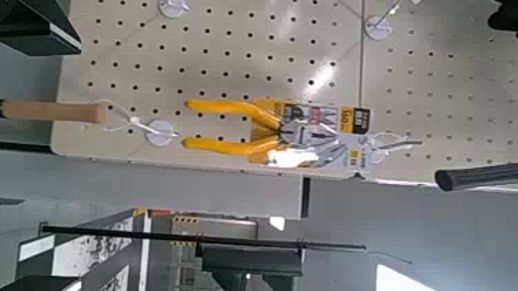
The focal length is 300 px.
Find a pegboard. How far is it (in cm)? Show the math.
Pixel: (264, 48)
Opposite edges: (62, 72), (358, 88)
Span in the image = sqrt((358 - 62)^2 + (88 - 72)^2) = 296 px
True span: about 39.5 cm
Depth = focal length * true span / span in the image = 300 * 39.5 / 296 = 40.0 cm
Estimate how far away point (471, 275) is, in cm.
210.4
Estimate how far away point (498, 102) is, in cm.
41.4
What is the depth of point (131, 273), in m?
3.67
